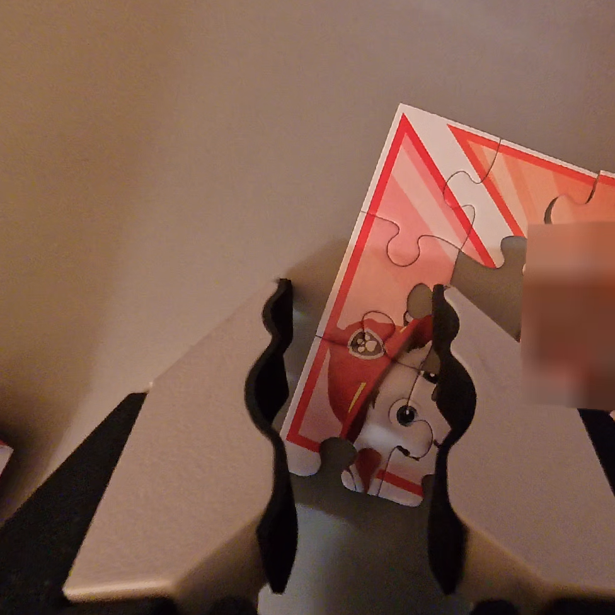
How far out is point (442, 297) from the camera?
12.7 cm

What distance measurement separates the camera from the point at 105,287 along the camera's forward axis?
161 mm

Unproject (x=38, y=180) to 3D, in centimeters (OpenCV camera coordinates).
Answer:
(-7.9, -3.7, 16.8)

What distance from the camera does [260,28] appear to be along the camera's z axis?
0.171 m

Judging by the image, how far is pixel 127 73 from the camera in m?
0.171

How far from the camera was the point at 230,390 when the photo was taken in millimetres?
97

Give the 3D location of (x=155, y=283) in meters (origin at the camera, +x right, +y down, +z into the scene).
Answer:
(-0.043, -0.006, 0.160)

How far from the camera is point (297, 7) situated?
0.171 m

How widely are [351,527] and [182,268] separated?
0.300ft

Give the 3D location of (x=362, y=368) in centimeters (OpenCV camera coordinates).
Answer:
(1.8, 1.9, 15.0)

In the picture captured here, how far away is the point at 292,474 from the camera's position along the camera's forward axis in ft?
0.481

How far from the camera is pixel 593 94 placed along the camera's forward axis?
0.518 ft

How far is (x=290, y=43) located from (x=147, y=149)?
2.21 inches

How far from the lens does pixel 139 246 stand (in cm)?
16.2

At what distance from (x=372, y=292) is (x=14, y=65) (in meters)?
0.130
